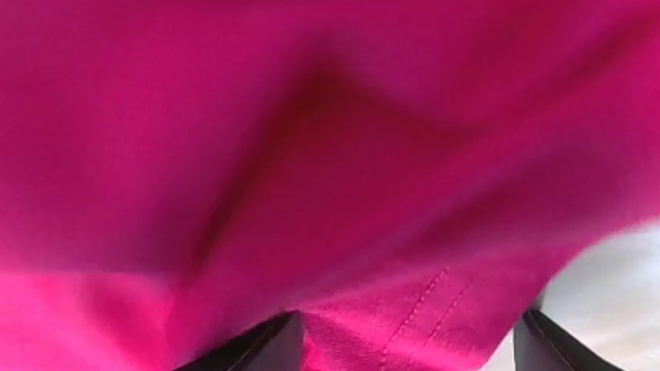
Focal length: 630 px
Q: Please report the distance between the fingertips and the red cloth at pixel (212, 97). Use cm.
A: 6.9 cm.
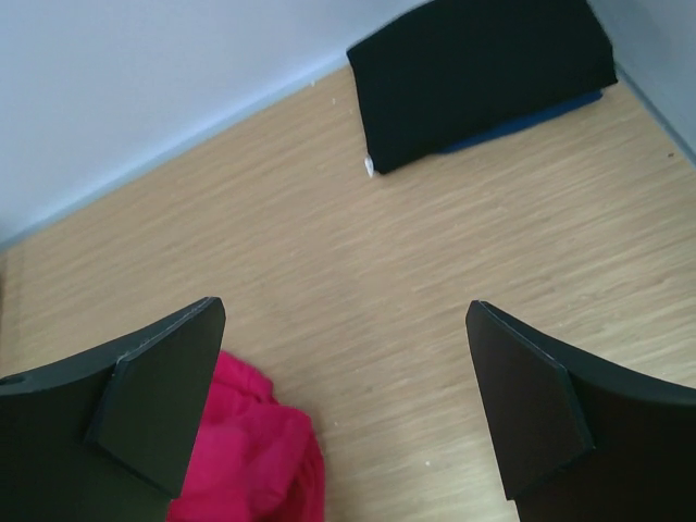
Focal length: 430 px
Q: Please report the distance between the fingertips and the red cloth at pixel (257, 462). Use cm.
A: 32.7 cm.
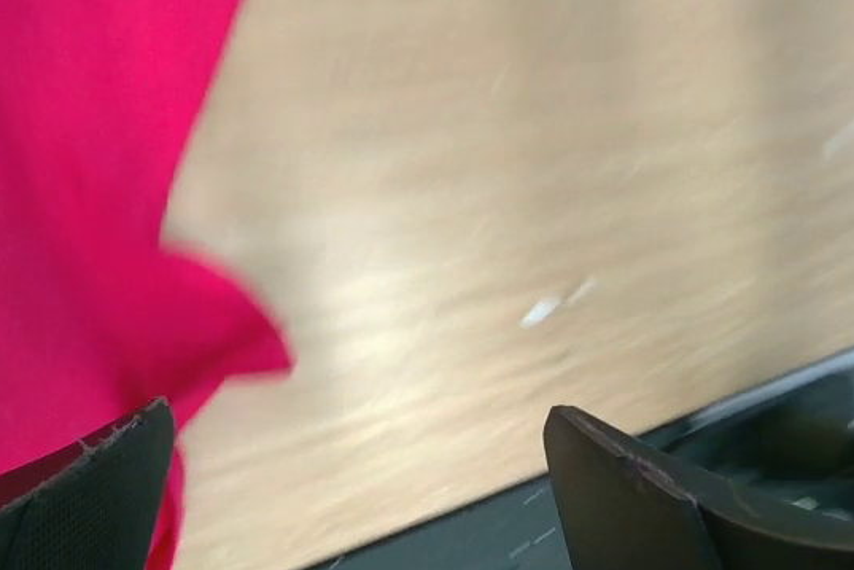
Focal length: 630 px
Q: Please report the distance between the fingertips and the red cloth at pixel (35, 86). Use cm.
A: 20.6 cm.
